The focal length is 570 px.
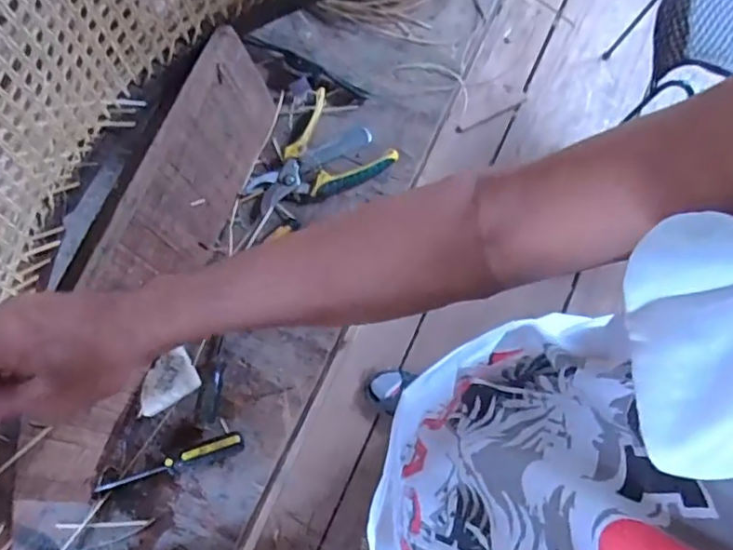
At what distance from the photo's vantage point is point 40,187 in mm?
524

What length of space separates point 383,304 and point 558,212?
0.12 meters

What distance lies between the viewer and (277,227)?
0.71 metres

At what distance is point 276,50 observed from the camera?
2.539ft

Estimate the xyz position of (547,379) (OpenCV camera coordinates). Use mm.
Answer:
(114, 66, 371)

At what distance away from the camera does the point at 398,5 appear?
0.79 metres

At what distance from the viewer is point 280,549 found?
1.23 metres

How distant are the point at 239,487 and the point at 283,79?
511 millimetres

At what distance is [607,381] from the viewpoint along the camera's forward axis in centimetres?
27.3

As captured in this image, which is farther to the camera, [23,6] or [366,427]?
[366,427]

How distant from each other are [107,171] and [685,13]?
107.4 cm

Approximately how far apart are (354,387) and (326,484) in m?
0.23

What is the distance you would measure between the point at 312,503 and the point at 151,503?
2.392 feet

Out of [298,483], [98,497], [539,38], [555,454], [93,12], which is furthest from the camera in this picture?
[539,38]

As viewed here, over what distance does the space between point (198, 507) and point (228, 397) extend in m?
0.12

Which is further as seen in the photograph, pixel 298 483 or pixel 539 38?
pixel 539 38

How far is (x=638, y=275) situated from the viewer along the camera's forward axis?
205mm

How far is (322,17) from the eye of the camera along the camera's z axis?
79.9 cm

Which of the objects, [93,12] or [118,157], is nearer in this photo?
[93,12]

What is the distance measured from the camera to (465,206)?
1.202ft

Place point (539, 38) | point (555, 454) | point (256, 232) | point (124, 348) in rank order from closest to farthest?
point (555, 454) < point (124, 348) < point (256, 232) < point (539, 38)

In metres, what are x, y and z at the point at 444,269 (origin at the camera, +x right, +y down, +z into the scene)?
(0.048, -0.003, 0.366)

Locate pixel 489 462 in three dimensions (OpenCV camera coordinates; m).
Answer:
(0.069, 0.106, 0.326)
